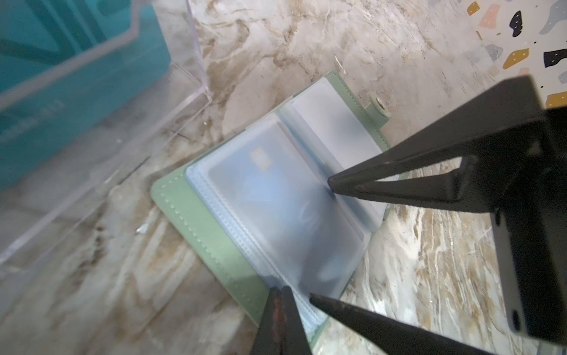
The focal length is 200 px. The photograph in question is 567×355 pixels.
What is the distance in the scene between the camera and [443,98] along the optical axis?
258 millimetres

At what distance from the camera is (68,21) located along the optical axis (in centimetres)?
6.4

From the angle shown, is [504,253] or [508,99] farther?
[504,253]

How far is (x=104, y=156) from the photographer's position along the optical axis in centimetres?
8.6

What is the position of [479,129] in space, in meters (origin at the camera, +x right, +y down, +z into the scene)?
(0.069, -0.018, 0.069)

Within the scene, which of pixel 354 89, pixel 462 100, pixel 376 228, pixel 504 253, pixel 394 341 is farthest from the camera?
pixel 462 100

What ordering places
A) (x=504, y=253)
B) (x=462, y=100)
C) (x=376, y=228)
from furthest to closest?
(x=462, y=100)
(x=376, y=228)
(x=504, y=253)

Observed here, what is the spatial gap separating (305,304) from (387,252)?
0.08m

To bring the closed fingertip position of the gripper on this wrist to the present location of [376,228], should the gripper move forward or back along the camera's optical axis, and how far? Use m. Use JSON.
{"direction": "forward", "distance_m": 0.043}

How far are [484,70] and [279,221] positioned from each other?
517mm

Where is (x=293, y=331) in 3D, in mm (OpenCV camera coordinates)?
(5, 46, 68)

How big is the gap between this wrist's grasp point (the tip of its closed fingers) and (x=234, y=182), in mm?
57

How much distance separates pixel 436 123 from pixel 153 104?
0.13 m

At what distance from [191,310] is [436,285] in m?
0.17

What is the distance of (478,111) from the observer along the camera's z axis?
7.1cm

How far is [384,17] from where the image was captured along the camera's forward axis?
0.25m

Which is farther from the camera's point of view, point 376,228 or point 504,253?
point 376,228

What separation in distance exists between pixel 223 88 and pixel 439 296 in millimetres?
209

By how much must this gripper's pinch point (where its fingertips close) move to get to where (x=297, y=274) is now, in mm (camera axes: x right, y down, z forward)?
(10, -10, 6)

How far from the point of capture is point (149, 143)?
0.10 metres

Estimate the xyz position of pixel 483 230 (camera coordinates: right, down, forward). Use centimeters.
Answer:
(21.4, 4.2, 20.9)

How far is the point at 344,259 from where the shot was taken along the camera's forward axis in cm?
11.6

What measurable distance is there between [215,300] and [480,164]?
12.1 centimetres

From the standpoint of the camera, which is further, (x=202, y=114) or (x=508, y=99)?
(x=202, y=114)

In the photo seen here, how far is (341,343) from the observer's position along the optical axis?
109 millimetres

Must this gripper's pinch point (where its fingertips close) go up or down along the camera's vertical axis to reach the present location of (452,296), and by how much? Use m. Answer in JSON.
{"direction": "down", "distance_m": 0.031}

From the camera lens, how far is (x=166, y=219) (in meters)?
0.09
